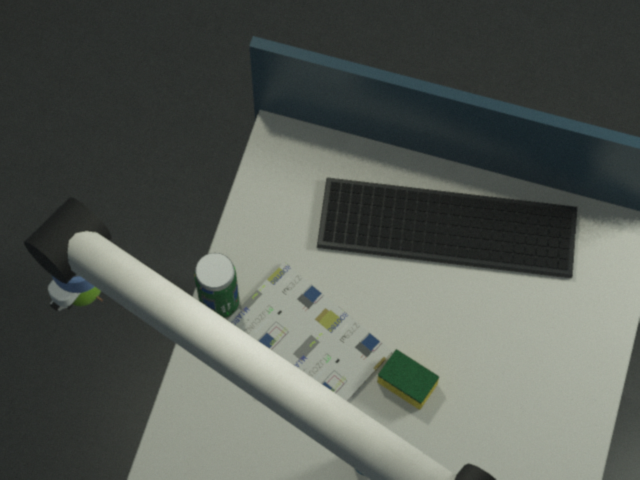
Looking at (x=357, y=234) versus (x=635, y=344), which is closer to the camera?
(x=357, y=234)

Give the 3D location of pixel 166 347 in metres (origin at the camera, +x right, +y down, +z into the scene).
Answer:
(-0.350, 0.245, 3.510)

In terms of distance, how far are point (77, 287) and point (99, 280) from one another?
15.6cm

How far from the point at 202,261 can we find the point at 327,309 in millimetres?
240

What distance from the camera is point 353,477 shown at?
2.457 meters

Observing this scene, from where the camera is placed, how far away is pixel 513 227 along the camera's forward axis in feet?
8.578

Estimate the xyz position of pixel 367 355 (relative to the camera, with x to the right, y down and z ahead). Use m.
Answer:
(0.078, 0.190, 2.530)

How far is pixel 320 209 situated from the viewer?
264.6cm

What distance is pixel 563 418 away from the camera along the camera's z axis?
98.32 inches

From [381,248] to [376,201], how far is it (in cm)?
8.7

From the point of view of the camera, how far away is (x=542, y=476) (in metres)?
2.459

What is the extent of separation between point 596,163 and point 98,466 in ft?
4.667

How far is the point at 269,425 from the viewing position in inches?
98.09

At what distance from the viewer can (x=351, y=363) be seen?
252.4cm

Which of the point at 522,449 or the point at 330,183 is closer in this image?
the point at 522,449

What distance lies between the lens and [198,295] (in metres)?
2.512

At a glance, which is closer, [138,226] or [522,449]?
[522,449]

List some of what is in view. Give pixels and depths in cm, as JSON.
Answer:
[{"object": "keyboard", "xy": [448, 227], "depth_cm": 261.8}, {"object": "book", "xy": [311, 332], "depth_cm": 254.6}]
